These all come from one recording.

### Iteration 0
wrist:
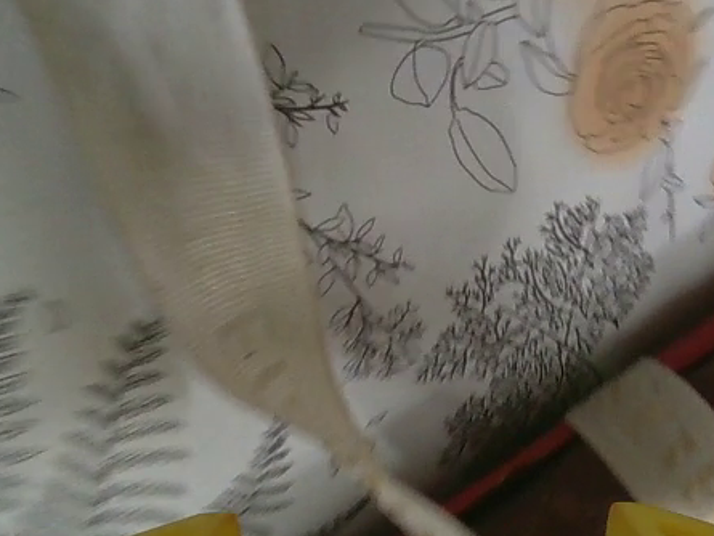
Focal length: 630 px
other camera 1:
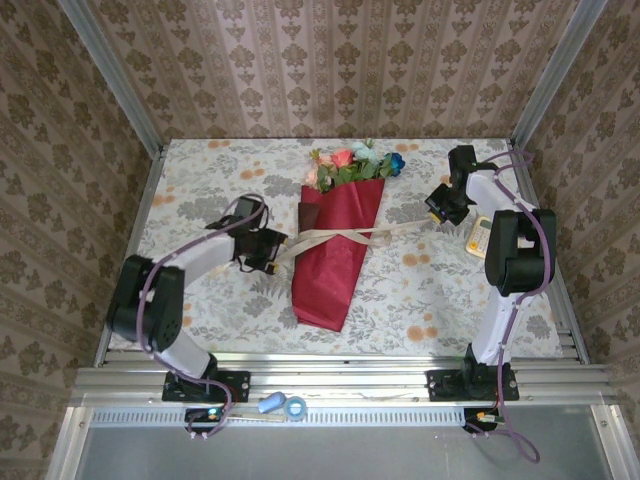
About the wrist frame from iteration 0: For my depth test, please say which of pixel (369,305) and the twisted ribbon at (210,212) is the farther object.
pixel (369,305)


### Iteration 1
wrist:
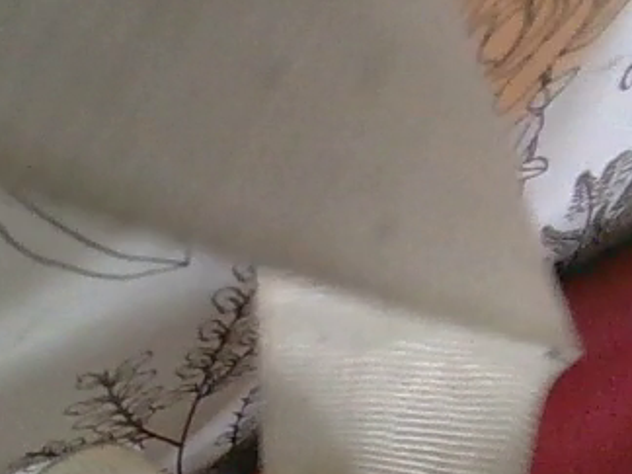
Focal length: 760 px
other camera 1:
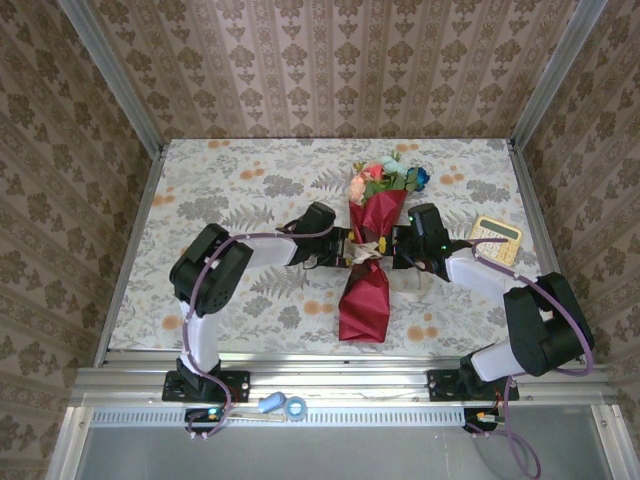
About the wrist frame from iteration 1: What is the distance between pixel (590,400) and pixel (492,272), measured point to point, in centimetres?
5.5

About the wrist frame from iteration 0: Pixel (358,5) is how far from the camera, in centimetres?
8.4

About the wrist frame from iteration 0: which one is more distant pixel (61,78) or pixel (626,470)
pixel (626,470)

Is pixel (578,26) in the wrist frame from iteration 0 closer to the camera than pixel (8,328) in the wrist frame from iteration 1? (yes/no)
no

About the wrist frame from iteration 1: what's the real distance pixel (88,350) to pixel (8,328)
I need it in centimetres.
1.0

